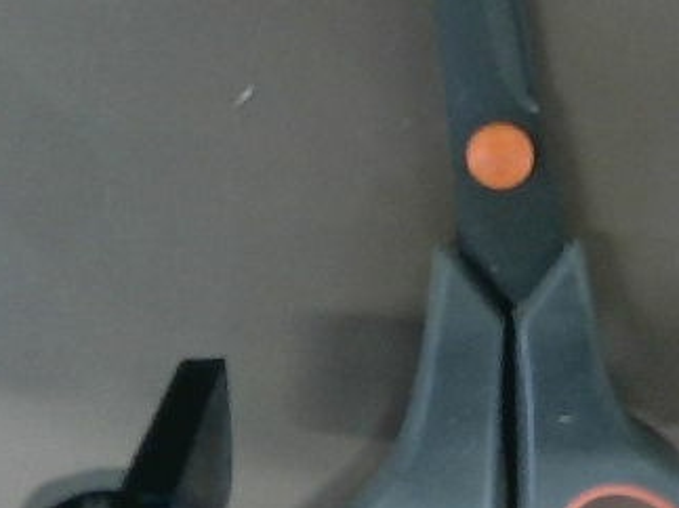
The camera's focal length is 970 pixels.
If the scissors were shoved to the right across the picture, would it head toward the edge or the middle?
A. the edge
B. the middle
A
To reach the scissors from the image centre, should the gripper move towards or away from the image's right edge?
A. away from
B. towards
B
